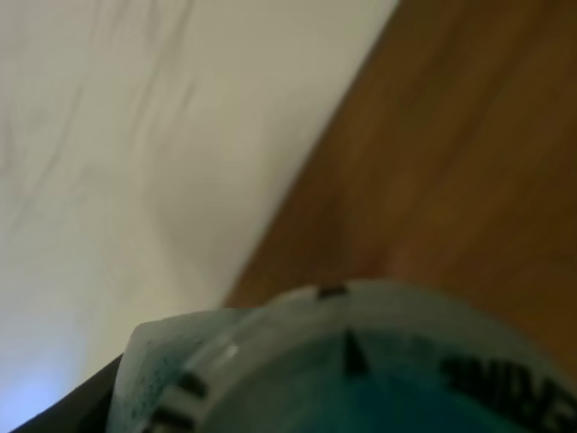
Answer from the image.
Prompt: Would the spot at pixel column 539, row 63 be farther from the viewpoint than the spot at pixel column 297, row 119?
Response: No.

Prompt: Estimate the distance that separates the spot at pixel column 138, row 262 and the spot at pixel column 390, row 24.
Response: About 26.0 cm.

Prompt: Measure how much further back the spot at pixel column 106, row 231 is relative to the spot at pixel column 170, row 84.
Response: About 4.7 cm.

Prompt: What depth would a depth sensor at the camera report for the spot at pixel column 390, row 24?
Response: About 27.2 cm.

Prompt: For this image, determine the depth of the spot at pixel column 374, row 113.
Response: About 27.6 cm.

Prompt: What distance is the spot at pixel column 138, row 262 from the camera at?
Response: About 31.4 cm.

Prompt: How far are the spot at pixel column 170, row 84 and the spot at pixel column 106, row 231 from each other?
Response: About 11.4 cm.

